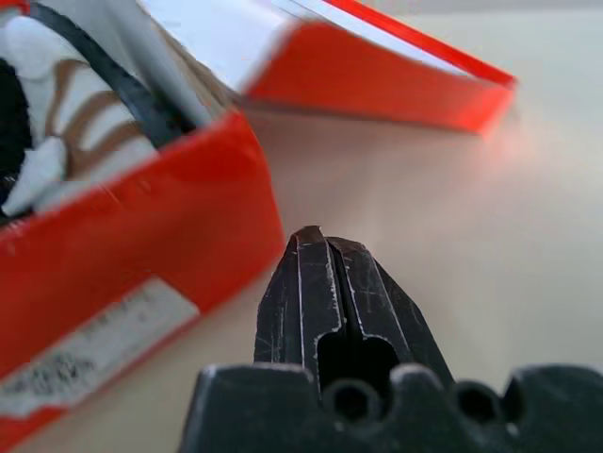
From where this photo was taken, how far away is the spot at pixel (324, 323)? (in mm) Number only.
61
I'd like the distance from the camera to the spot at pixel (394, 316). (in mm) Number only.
65
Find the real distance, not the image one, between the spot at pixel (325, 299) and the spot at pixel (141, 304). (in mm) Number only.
52
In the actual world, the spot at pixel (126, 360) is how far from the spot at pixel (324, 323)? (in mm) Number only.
68
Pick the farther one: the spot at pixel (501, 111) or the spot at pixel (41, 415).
spot at pixel (501, 111)
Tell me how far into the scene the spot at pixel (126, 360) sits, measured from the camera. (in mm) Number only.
101
